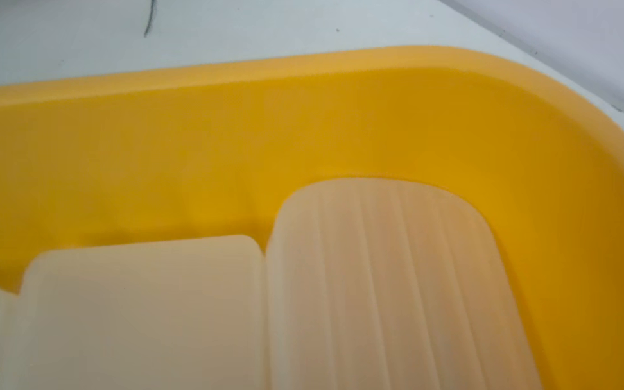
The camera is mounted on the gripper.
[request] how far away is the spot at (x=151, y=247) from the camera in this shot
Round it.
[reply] That's 15cm.
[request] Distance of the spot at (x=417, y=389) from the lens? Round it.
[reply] Approximately 12cm.
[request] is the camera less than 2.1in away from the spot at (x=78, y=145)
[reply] nope
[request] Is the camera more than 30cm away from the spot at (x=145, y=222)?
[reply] nope
